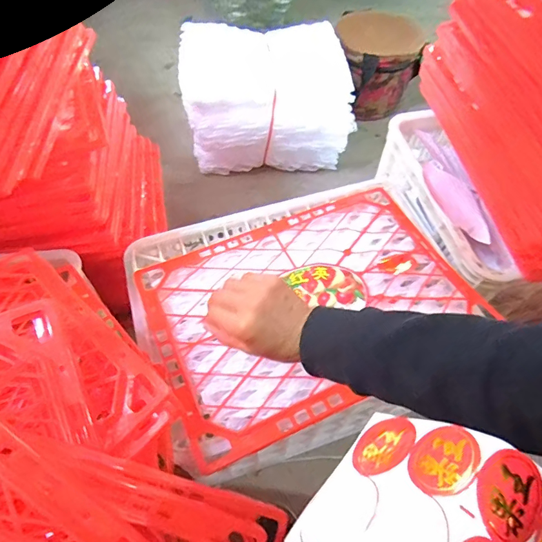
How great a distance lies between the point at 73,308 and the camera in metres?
0.47

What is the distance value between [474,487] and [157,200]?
27.26 inches

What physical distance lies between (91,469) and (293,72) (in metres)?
0.85

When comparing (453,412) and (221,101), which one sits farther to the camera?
(221,101)

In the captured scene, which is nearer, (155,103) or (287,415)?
(287,415)

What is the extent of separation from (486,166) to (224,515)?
0.55m

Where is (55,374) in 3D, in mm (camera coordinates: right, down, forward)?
(-200, 96, 376)

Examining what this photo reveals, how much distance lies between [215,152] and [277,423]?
0.73 metres

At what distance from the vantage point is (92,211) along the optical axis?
1.861 feet

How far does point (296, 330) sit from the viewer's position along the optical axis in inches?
15.34

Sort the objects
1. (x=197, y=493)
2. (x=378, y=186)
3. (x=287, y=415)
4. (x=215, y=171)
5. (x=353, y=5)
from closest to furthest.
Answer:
(x=197, y=493) → (x=287, y=415) → (x=378, y=186) → (x=215, y=171) → (x=353, y=5)

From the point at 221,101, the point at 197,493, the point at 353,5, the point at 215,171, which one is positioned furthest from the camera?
the point at 353,5

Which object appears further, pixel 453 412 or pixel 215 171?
pixel 215 171

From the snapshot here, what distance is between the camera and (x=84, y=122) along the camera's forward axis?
0.60 meters

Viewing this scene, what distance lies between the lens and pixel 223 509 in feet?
1.30

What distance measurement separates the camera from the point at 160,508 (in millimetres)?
364

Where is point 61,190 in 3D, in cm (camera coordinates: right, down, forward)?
(-28.2, -10.9, 54.7)

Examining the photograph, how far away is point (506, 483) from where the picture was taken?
23.2 cm

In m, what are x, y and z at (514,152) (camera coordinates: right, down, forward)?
(0.308, -0.150, 0.514)

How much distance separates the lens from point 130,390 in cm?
41.7

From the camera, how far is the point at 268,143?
0.97 m

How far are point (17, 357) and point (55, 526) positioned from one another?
0.15 m

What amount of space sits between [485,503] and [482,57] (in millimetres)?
553
